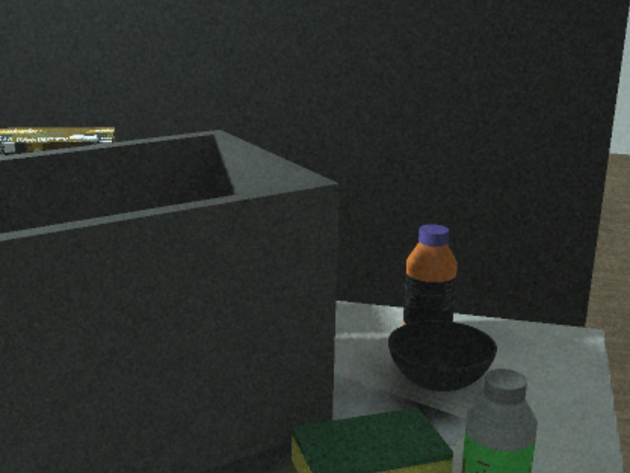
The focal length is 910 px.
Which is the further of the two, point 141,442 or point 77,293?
point 141,442

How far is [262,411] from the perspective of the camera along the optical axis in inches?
29.13

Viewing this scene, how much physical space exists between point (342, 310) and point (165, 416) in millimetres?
362

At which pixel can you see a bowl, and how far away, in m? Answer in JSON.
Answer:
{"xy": [441, 351], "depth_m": 0.901}

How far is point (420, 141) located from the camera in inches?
50.07

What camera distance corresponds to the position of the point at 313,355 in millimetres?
752

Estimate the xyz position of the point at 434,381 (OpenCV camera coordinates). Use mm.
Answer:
(108, 132, 822)

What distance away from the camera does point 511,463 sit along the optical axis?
0.646 meters

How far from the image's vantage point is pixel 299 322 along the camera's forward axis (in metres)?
0.734

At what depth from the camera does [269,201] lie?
0.683 meters

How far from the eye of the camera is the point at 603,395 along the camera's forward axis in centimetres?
84.8

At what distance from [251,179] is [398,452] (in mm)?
270

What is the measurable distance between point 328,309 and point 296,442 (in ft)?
0.359

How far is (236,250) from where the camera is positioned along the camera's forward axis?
2.229 feet

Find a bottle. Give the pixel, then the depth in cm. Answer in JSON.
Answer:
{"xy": [499, 451], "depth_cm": 64.3}

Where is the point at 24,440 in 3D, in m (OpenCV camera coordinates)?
(-0.198, 0.140, 0.632)

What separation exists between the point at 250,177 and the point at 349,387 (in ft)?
0.716
